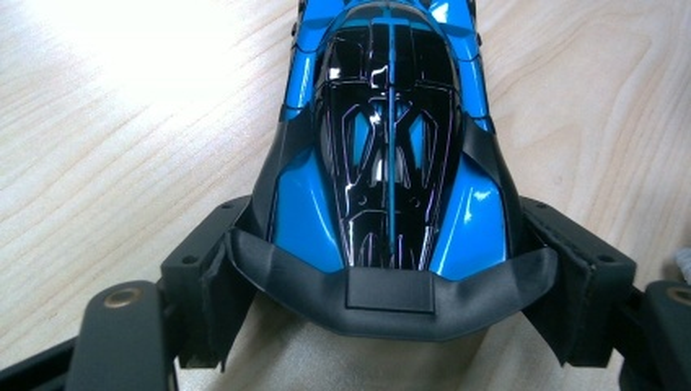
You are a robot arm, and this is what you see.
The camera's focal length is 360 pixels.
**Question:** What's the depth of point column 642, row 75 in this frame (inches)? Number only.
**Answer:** 5.8

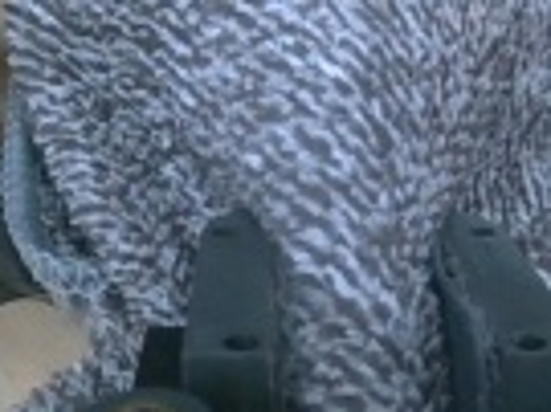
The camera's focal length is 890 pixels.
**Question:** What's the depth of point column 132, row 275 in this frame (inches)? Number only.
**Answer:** 3.9

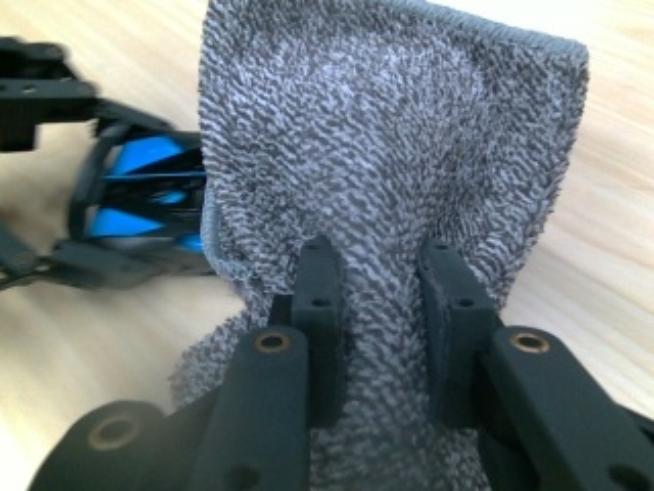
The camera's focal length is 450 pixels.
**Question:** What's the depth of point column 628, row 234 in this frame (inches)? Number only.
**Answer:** 6.9

